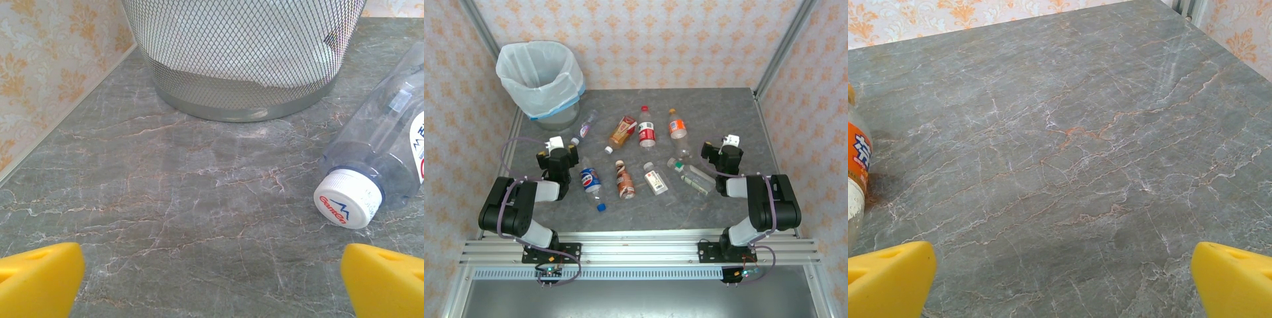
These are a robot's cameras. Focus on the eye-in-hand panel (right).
- How far away along the pointing direction is the orange-labelled bottle at [856, 172] from the gripper fingertips? In cm, please. No need to be exact.
- 8cm
- Where does the orange-labelled bottle at [856, 172] sit, left or right, with respect to the gripper?
- Left
